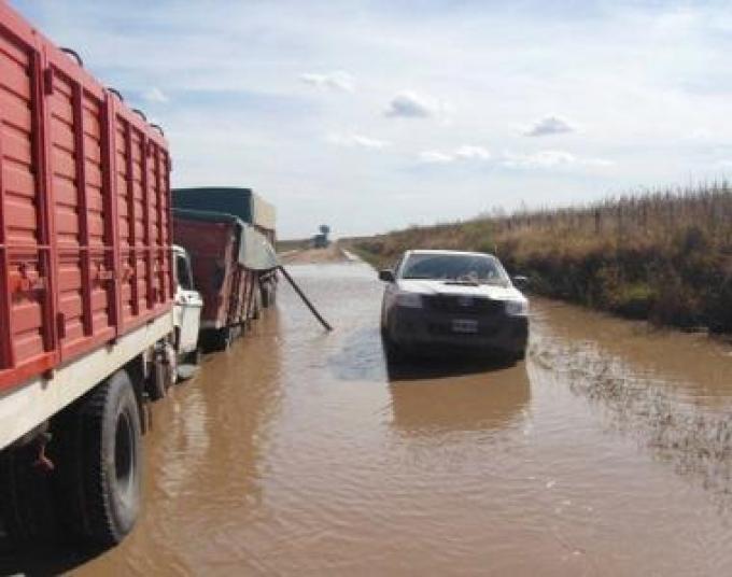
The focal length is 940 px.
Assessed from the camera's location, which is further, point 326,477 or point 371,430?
point 371,430

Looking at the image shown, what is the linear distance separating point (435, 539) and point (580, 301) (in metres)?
16.7

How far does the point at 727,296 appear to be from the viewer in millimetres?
15852

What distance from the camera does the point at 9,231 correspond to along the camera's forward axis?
12.3ft

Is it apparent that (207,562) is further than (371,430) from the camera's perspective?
No

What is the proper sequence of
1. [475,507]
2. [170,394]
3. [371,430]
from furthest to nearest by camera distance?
[170,394] → [371,430] → [475,507]

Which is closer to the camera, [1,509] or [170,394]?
[1,509]

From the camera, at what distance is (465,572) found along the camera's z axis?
16.9 feet

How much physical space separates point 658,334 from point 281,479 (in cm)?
1019

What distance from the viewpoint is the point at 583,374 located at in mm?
11664

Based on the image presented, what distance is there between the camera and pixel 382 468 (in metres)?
7.29

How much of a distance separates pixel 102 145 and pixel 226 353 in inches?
341

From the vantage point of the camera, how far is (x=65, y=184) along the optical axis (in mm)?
4676

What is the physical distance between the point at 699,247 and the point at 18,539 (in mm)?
16252

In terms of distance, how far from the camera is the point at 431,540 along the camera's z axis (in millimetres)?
5625

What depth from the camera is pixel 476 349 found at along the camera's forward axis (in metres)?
12.1

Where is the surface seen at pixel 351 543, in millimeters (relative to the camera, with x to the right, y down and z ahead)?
(-86, 1507, 5578)

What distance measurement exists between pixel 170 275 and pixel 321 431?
197 cm

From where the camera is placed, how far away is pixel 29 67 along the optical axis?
13.6 feet

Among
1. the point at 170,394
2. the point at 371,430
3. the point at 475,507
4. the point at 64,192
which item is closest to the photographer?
the point at 64,192

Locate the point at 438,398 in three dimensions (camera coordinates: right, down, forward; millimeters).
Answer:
(787, 1196, 10211)

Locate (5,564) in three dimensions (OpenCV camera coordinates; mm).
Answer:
(-1968, 1509, 5148)

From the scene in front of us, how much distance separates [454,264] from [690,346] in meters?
3.76
